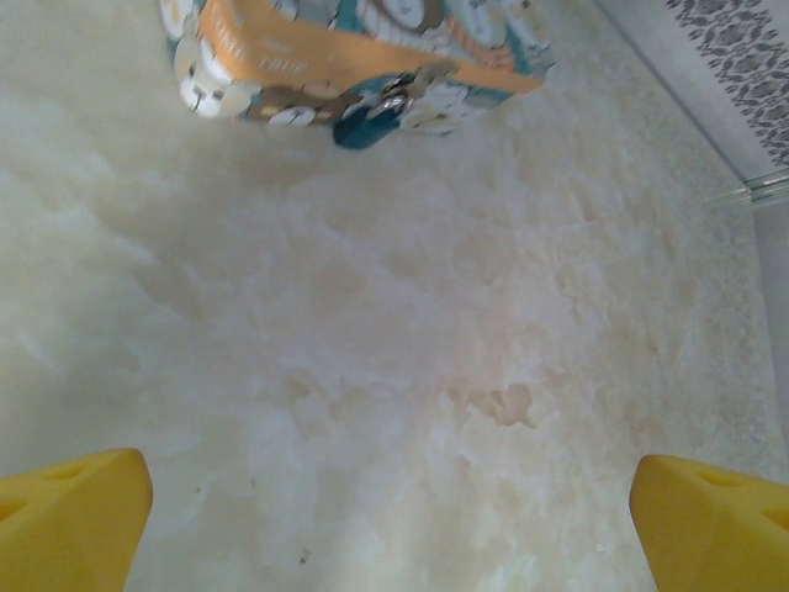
| gripper advance to level with the padlock near (358,49) | 12.6 cm |
| the key near (366,121) from gripper fingertips | 17.9 cm |
| sideways and up-down gripper shift to the padlock near (358,49) | left: 1.2 cm; up: 7.7 cm |
